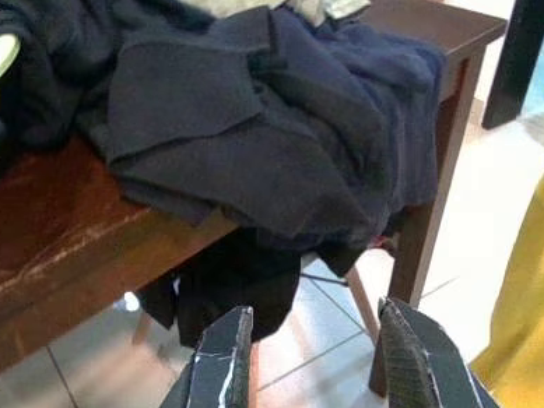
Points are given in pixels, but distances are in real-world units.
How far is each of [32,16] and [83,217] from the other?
0.421ft

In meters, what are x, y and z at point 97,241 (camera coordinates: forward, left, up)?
(0.337, 0.104, -0.022)

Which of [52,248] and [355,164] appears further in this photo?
[355,164]

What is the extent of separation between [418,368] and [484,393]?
1.0 cm

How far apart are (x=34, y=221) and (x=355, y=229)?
23.5cm

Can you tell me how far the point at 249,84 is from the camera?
0.401 meters

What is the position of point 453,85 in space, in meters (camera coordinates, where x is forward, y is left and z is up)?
(0.656, -0.210, 0.136)

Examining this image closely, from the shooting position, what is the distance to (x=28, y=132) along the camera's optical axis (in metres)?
0.378

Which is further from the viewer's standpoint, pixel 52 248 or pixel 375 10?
pixel 375 10

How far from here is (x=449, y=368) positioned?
84mm

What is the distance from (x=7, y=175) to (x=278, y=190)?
0.180m

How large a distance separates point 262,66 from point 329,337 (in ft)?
2.638

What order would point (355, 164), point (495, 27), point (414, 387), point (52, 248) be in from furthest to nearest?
point (495, 27), point (355, 164), point (52, 248), point (414, 387)

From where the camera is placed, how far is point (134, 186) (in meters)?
0.356

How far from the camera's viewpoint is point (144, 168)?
0.352 metres

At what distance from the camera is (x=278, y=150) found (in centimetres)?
38.7

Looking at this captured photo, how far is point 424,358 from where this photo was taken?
0.087 m

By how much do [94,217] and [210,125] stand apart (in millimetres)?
95

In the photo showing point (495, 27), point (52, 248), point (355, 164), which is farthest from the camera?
point (495, 27)

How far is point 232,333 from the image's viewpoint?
0.096 m

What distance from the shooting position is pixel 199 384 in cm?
8.2

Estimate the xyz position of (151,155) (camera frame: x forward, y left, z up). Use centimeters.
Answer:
(35.5, 7.5, 3.0)
